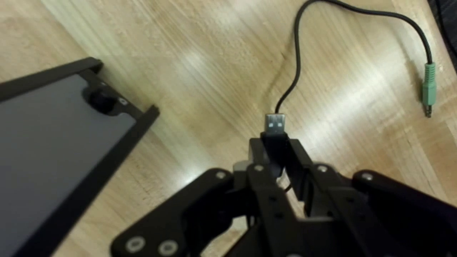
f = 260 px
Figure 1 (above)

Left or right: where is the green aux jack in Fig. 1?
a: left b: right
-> b
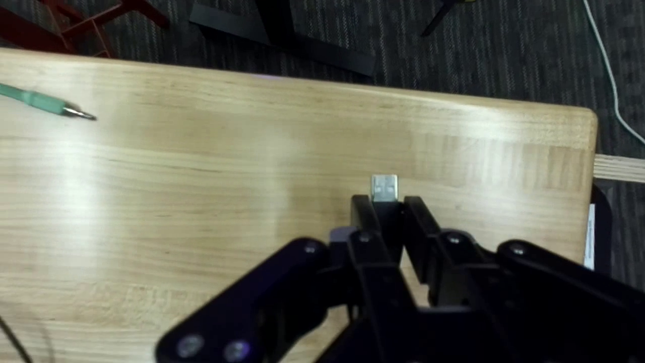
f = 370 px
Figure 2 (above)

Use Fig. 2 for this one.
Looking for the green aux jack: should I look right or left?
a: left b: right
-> a
